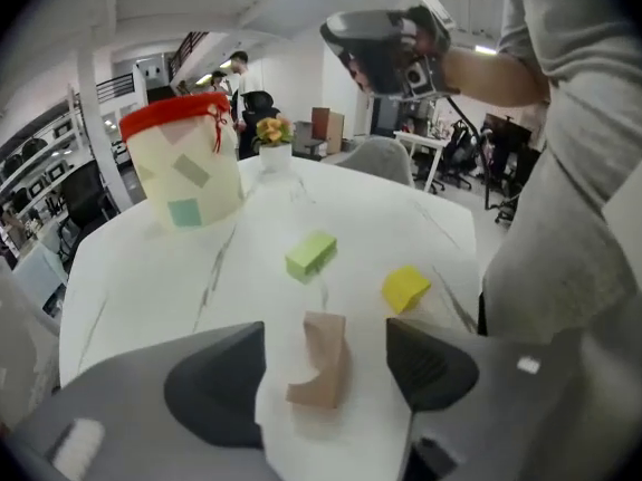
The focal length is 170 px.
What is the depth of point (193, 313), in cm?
13.8
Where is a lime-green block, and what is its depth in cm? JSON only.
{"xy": [310, 255], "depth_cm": 18.3}
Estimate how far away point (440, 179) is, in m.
2.652
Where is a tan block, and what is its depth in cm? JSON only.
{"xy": [321, 358], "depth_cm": 11.3}
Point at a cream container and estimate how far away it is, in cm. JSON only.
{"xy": [181, 165], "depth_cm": 17.2}
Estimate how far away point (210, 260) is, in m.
0.192
